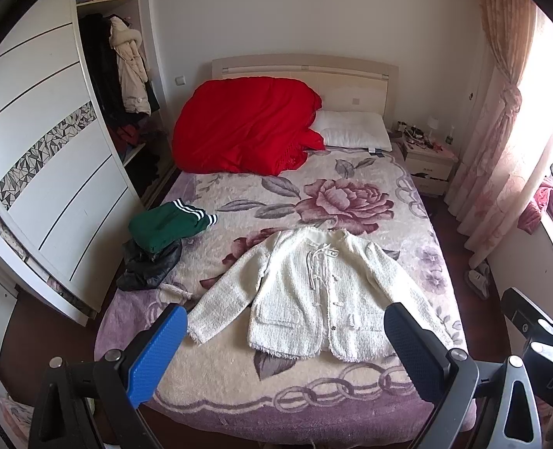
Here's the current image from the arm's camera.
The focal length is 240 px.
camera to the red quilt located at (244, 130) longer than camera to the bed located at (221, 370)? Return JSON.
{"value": true}
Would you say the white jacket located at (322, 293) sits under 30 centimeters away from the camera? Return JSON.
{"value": false}
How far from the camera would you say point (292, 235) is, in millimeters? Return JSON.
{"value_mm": 859}
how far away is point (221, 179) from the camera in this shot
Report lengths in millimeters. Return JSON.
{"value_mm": 1166}
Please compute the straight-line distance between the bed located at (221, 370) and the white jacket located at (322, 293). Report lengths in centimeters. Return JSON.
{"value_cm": 38.4}
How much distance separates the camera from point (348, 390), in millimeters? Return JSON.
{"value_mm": 504}
